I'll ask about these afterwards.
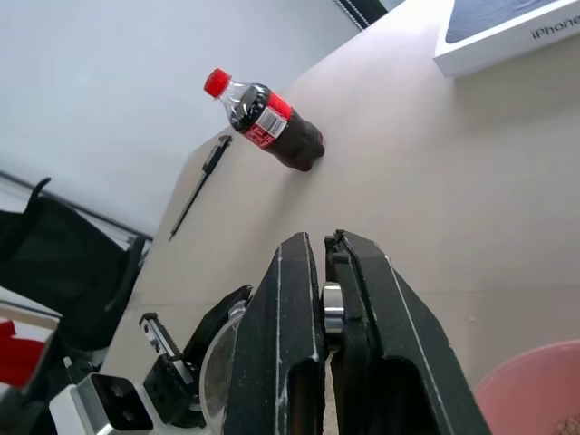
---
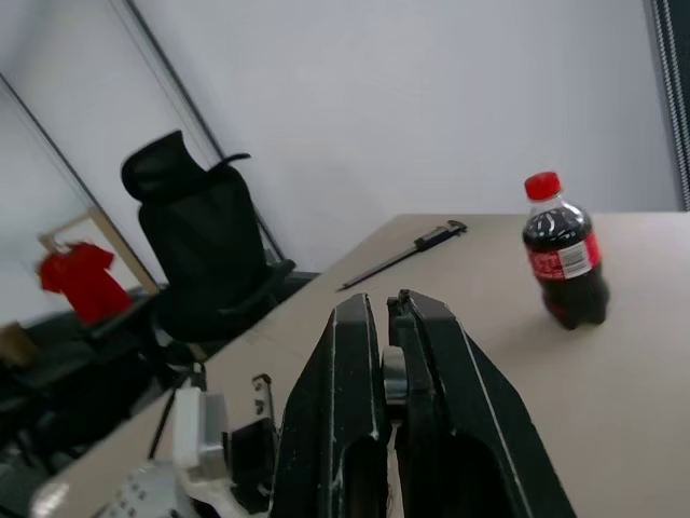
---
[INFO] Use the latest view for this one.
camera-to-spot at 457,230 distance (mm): 679
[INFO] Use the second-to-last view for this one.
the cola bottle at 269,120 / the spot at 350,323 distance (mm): 347
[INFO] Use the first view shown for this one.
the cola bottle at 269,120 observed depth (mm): 387
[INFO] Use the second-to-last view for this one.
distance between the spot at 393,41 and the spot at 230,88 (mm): 205
